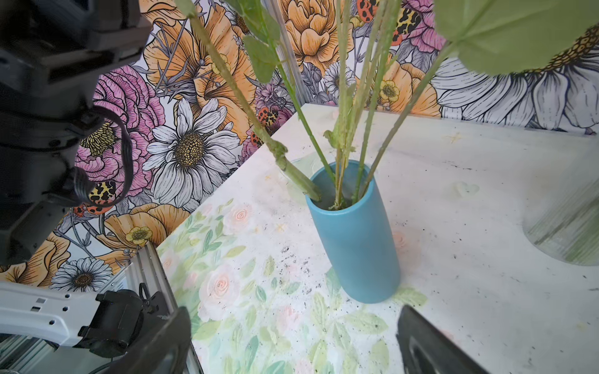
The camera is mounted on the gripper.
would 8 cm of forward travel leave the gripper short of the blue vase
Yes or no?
yes
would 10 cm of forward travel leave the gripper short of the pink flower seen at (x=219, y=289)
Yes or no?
yes
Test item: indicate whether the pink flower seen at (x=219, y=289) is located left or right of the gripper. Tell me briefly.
The pink flower seen at (x=219, y=289)? left.
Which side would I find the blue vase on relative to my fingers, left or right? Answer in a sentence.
I'd say right.
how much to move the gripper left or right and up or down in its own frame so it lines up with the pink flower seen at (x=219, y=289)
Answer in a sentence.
Shift 15.8 cm to the left and 28.5 cm down.
